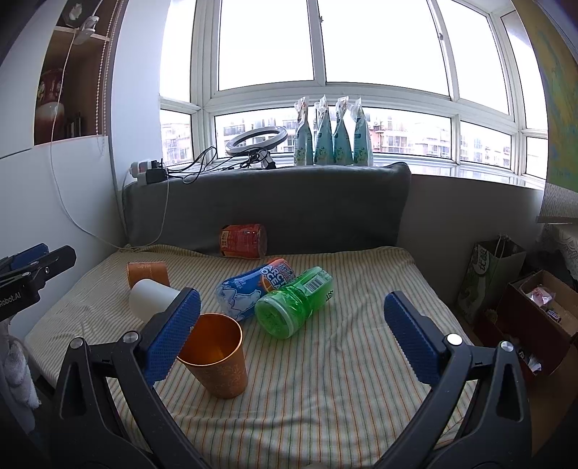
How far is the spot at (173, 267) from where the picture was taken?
I'd say 47.6 cm.
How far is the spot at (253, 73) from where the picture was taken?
I'd say 108.7 cm.
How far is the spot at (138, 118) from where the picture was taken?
I'd say 63.3 cm.
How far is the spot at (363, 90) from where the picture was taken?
I'd say 104.5 cm.
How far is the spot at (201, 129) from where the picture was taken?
I'd say 118.4 cm.
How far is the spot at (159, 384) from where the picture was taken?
I'd say 18.9 cm.
